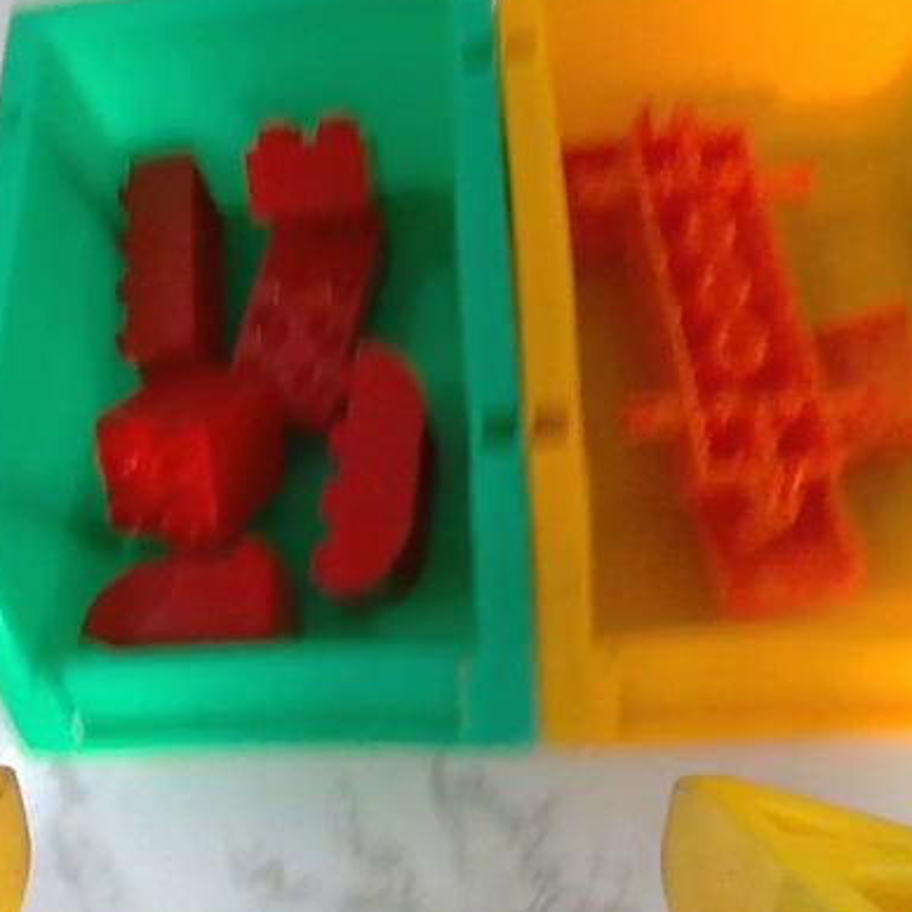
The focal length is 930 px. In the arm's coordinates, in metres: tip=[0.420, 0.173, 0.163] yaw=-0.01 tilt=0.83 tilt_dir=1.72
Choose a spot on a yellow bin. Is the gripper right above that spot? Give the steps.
Yellow bin: at (896, 43)
Going straight down, the gripper lands at: (449, 833)
Offset right in the picture ≈ 0.121 m
Offset up in the picture ≈ 0.182 m
Picture right, in the arm's axes = (cos(yaw), sin(yaw)) = (cos(-0.01), sin(-0.01)) = (1.000, -0.010)
Picture up, in the arm's axes = (-sin(yaw), cos(yaw)) = (0.010, 1.000)
Move = offset right * picture right + offset up * picture up = 0.121 * (1.000, -0.010) + 0.182 * (0.010, 1.000) = (0.123, 0.181) m
New position = tip + move = (0.420, 0.173) + (0.123, 0.181) = (0.543, 0.354) m
Length of the move = sqrt(0.123^2 + 0.181^2) = 0.219 m
Lined up (within 0.02 m)? 0.219 >= 0.02, so no
